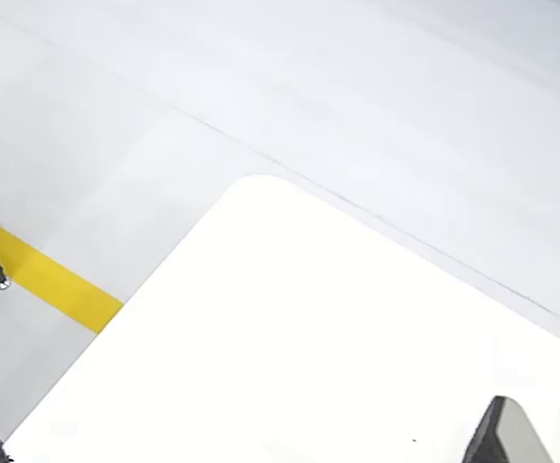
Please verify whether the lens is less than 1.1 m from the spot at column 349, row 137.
No

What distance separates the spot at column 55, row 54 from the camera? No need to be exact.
1.57 m

